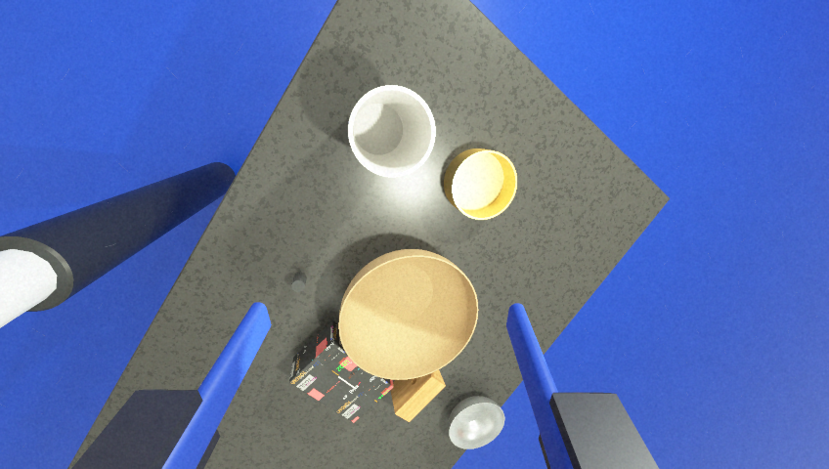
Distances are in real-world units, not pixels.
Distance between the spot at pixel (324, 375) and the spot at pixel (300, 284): 128mm
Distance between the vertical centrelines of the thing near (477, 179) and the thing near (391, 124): 148mm
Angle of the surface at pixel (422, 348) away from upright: 29°
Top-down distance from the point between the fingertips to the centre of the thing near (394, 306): 188mm
